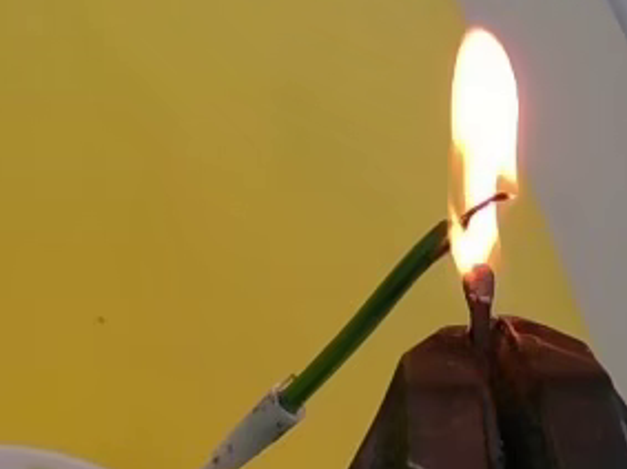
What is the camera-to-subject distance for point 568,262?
428 millimetres

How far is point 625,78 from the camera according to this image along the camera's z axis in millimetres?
667

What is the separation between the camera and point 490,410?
7.6 cm

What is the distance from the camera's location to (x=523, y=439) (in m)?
0.073

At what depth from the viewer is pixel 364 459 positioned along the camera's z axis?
73 mm

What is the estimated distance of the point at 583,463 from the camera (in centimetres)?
6.7

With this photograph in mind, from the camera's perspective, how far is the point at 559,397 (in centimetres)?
7.5

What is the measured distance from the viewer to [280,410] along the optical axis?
0.394 feet
